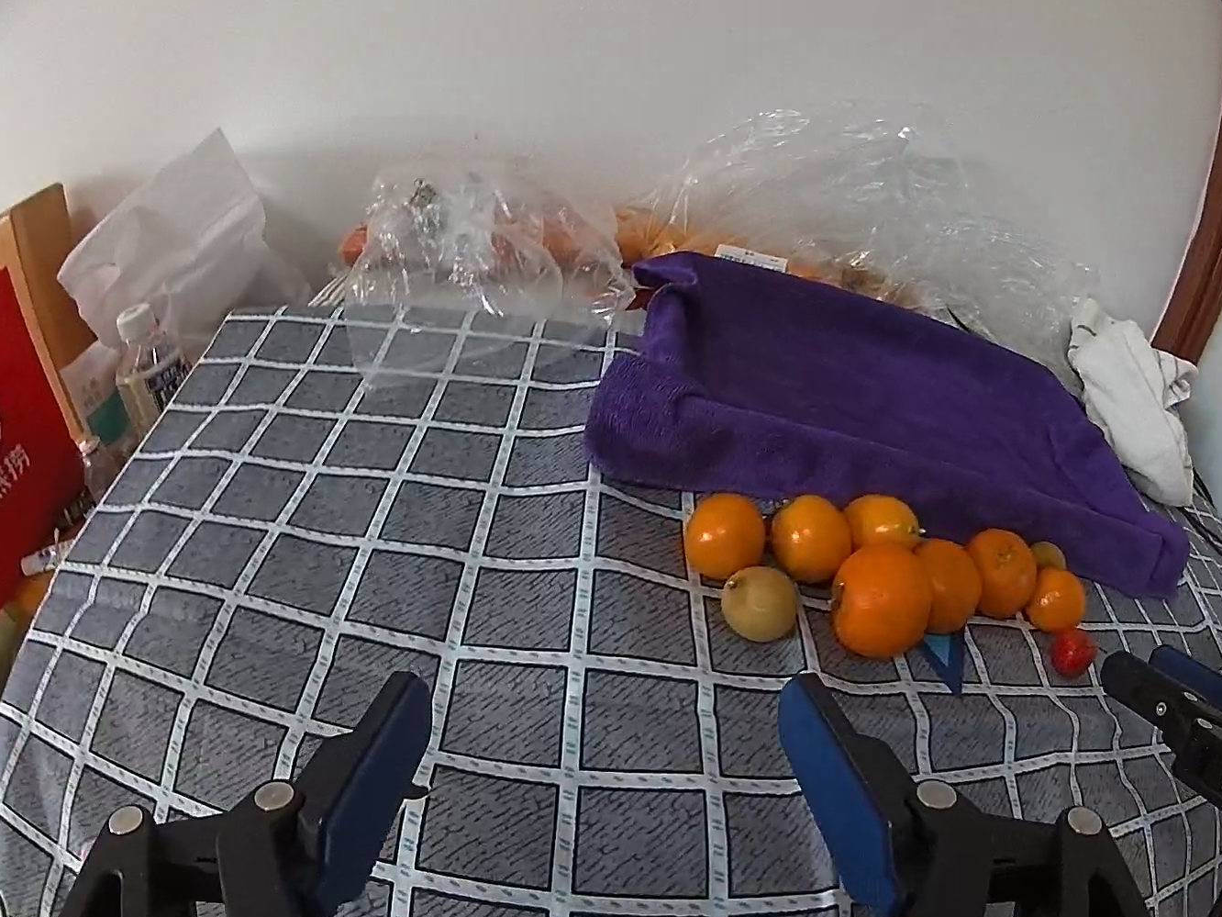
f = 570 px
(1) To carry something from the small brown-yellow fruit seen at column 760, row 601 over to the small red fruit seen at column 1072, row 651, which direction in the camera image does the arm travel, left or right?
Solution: right
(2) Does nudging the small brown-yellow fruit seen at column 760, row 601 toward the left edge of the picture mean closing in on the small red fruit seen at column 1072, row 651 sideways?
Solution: no
